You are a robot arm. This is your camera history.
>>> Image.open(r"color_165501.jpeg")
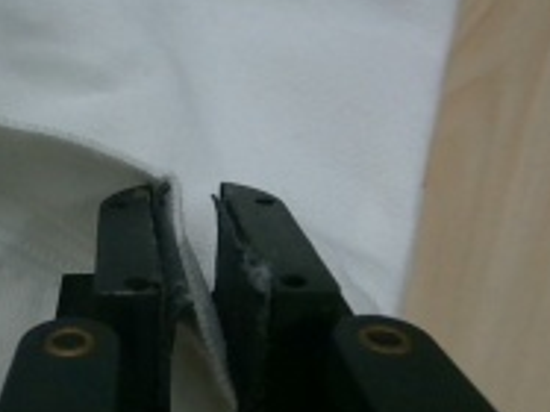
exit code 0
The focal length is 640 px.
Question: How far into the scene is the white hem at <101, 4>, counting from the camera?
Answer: Approximately 17.0 centimetres.

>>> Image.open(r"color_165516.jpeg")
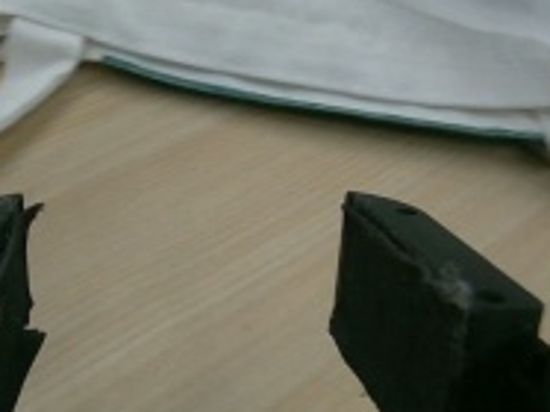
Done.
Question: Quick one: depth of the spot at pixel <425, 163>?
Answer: Approximately 22.9 centimetres.

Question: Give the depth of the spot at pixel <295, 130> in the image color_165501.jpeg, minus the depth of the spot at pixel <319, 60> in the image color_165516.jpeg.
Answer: -5.9 centimetres.

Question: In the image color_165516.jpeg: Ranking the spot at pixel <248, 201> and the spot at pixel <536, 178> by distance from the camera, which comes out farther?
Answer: The spot at pixel <536, 178>.

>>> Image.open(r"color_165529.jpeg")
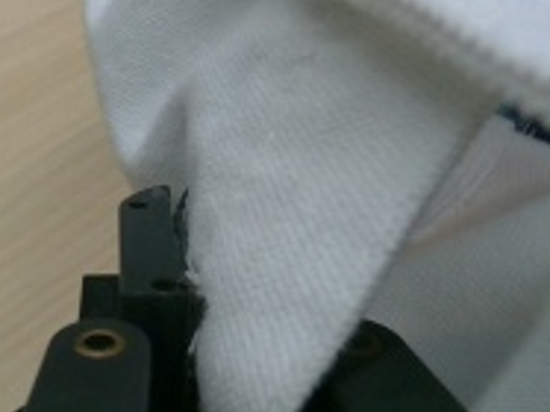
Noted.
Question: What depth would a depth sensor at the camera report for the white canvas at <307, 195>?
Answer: Approximately 8.3 centimetres.

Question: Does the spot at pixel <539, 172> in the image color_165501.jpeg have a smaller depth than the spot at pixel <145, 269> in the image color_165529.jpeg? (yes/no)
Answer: No.

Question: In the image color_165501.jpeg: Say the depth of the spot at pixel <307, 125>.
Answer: Approximately 17.3 centimetres.

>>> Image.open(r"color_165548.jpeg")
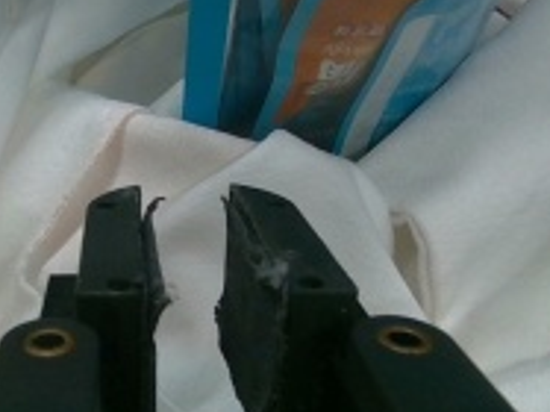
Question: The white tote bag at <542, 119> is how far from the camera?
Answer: Approximately 19.8 centimetres.

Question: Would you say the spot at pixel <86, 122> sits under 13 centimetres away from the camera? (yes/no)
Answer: No.

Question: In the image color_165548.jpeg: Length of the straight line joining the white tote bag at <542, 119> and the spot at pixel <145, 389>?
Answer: Approximately 15.7 centimetres.

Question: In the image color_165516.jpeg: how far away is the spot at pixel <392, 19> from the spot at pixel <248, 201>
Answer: Approximately 9.3 centimetres.

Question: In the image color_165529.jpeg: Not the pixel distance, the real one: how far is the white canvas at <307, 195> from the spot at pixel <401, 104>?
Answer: Approximately 1.6 centimetres.

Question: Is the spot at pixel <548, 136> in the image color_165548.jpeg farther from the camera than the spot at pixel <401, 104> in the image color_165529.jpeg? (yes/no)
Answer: Yes.

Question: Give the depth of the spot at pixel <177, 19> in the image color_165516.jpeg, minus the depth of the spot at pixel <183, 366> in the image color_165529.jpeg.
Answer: 14.1 centimetres.

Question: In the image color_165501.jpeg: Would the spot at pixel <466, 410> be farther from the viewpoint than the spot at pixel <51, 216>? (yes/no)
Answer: No.

